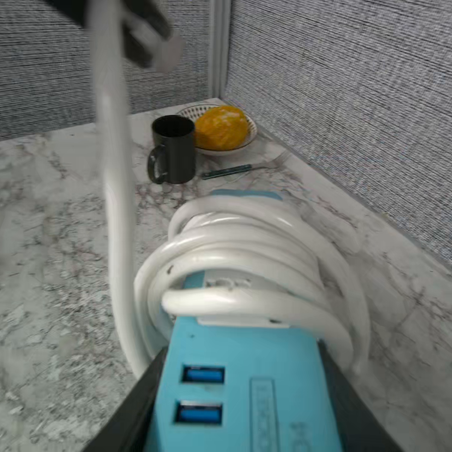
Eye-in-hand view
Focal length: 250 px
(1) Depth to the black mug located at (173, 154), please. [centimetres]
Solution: I'd estimate 48.6 centimetres.
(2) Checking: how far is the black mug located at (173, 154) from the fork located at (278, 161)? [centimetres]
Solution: About 26.2 centimetres apart.
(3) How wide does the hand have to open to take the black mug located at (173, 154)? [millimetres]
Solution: Close to 78 millimetres.
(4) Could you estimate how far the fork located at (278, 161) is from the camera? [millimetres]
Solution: The depth is 624 millimetres.
